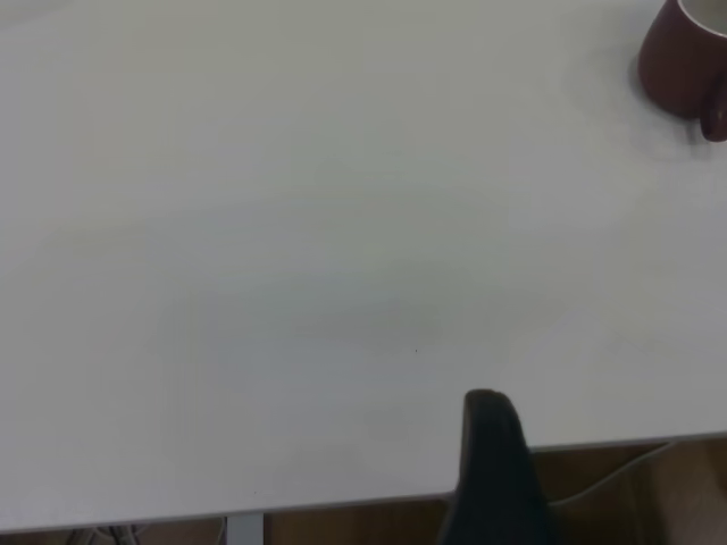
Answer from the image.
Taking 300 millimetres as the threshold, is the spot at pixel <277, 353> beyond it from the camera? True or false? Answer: true
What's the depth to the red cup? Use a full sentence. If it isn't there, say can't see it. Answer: Looking through the camera, the red cup is about 476 millimetres away.
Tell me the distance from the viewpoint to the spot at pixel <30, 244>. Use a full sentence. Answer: Looking through the camera, the spot at pixel <30, 244> is about 508 millimetres away.
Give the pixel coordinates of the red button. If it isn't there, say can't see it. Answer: can't see it
